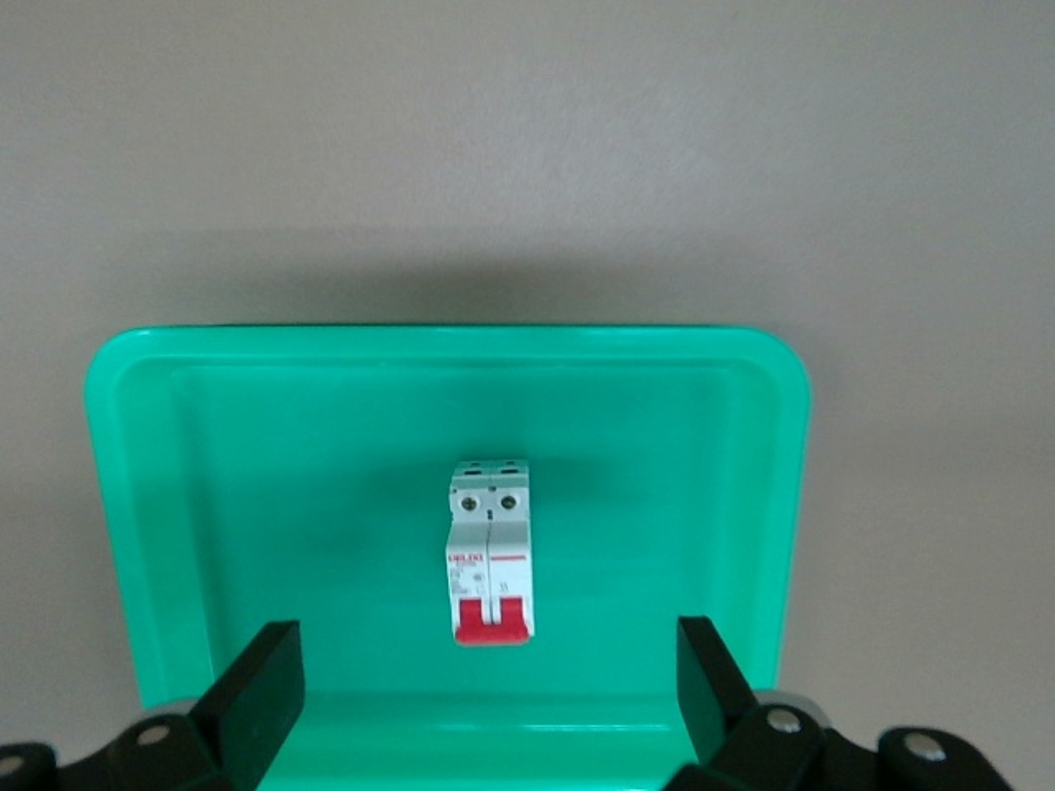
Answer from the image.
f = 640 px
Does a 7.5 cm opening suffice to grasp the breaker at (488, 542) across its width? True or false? True.
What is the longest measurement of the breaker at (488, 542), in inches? About 3.4 in.
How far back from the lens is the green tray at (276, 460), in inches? About 12.8 in.
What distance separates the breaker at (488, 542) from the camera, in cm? About 26.9 cm.
